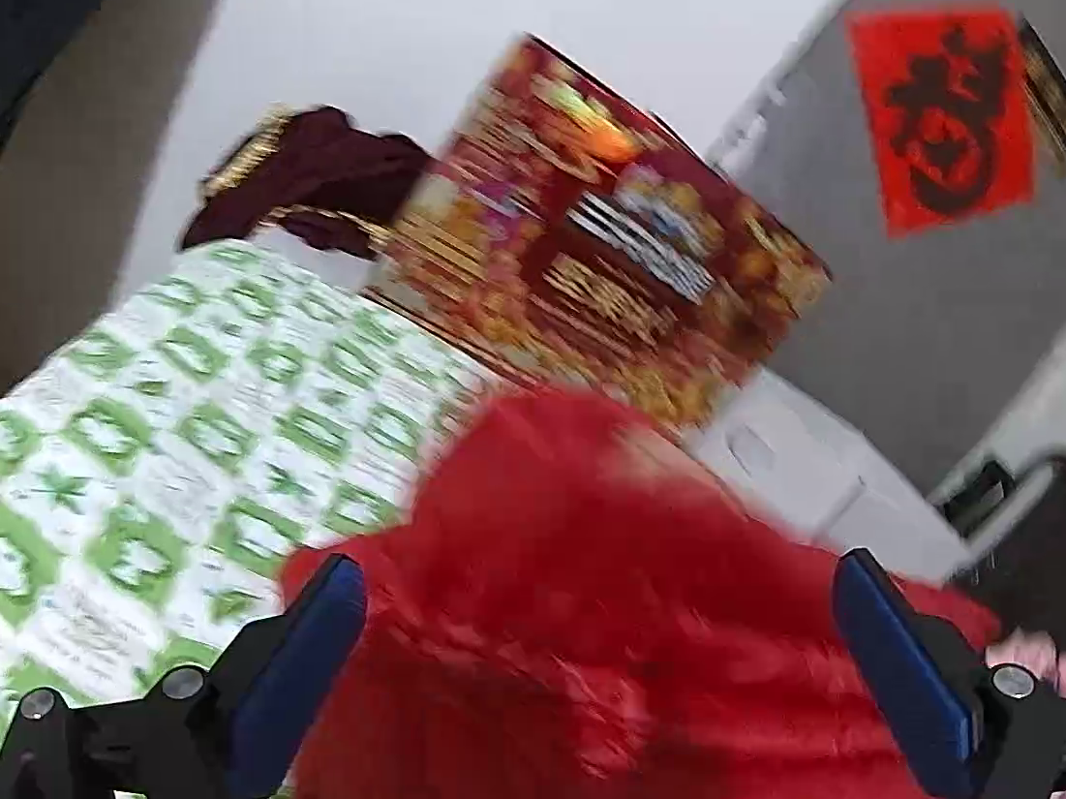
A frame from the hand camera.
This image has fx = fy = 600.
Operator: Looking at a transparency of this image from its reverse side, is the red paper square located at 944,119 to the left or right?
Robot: left
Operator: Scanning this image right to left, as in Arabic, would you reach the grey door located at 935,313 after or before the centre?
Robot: before
